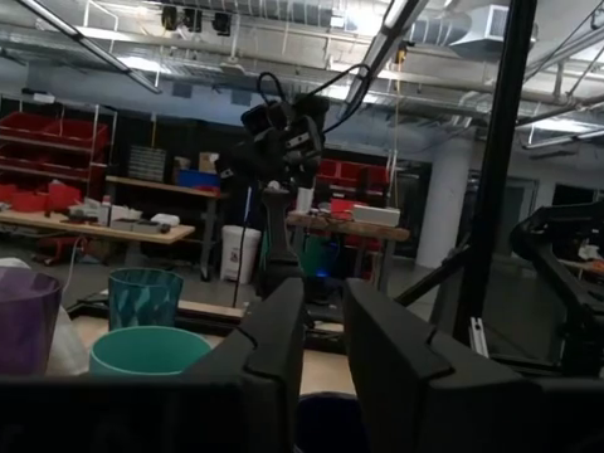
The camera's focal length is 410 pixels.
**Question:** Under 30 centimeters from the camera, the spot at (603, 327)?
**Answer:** No.

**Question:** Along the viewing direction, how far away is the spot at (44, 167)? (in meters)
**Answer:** 3.528 meters.

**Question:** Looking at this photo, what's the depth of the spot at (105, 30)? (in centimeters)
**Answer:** 364.9 centimeters.

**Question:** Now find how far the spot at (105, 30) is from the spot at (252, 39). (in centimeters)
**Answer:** 133.4 centimeters.

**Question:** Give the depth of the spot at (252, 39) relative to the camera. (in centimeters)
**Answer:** 383.7 centimeters.

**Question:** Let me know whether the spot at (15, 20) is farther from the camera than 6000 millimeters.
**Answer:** No.

